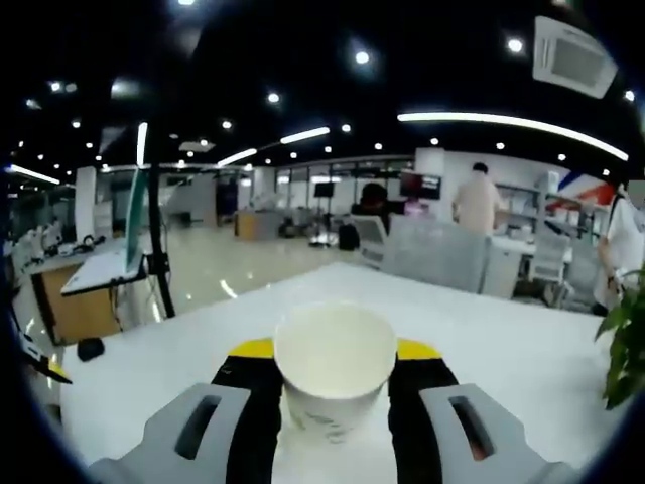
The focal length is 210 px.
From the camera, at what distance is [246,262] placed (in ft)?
11.882

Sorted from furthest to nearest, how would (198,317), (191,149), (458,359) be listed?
1. (191,149)
2. (198,317)
3. (458,359)

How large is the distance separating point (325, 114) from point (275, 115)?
955 millimetres

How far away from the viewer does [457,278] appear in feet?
2.451

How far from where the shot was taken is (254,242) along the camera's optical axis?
5.011m

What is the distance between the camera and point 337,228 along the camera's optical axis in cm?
542.8

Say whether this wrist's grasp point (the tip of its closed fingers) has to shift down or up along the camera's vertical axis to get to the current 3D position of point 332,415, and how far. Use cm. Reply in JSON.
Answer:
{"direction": "down", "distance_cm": 2.2}

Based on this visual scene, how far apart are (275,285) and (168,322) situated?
1.345ft

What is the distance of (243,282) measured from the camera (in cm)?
276.2

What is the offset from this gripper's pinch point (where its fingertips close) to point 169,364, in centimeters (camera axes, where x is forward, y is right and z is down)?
(15.8, -33.9, 18.7)

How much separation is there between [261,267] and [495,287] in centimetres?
340.1

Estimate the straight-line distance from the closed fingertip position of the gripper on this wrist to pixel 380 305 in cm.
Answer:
55.0

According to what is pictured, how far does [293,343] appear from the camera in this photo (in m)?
0.085

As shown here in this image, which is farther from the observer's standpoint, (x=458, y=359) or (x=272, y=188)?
(x=272, y=188)

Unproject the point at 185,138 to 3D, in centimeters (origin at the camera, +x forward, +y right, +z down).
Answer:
(383.5, -357.3, -259.4)

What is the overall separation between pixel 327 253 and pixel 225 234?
3.198 meters

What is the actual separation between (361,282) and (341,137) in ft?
16.456

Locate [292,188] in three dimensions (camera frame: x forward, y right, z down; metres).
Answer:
(5.885, -1.123, -1.618)

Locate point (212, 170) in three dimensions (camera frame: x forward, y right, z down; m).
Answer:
(5.145, -3.423, -2.107)

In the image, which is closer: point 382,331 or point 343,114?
point 382,331

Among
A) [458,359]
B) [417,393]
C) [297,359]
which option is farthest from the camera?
[458,359]

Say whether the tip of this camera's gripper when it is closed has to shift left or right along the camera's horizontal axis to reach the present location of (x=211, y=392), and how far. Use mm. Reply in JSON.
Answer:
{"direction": "left", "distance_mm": 54}

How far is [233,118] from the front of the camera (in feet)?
11.058

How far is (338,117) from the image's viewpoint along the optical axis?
11.886ft

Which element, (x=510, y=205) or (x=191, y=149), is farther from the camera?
(x=191, y=149)

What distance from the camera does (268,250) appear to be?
14.624 feet

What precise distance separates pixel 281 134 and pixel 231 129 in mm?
1219
